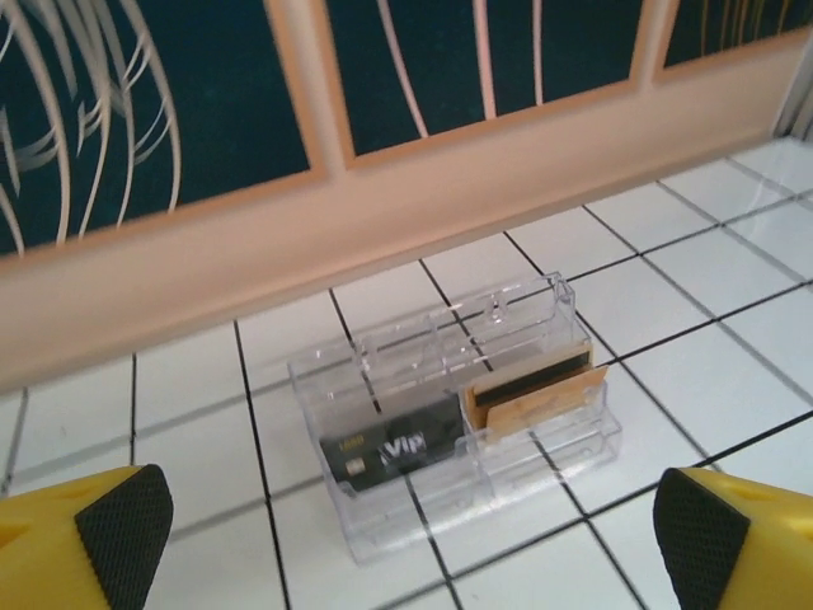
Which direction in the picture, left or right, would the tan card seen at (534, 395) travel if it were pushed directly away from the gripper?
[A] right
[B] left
A
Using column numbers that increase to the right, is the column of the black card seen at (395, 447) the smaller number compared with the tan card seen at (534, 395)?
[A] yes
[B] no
A
